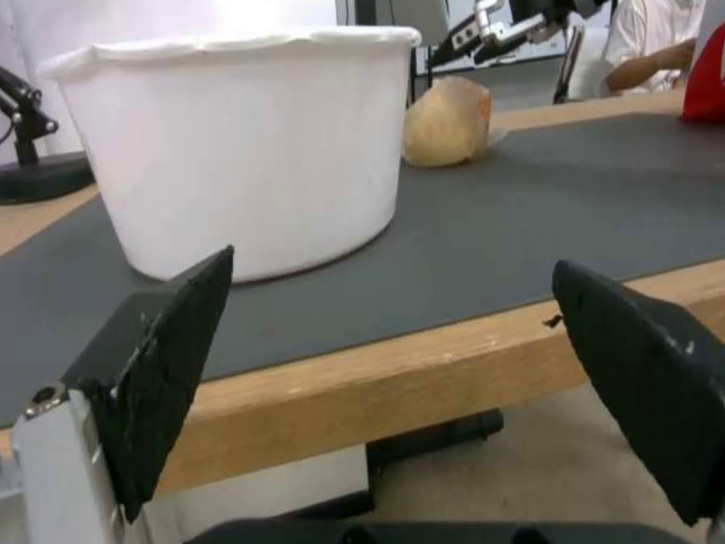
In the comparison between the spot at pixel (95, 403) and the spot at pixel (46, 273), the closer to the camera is the spot at pixel (95, 403).
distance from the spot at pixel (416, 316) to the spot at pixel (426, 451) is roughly 112 cm
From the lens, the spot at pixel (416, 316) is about 19 cm away.
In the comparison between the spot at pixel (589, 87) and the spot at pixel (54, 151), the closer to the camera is the spot at pixel (54, 151).
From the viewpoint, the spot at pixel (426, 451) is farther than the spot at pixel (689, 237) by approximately 98 cm.
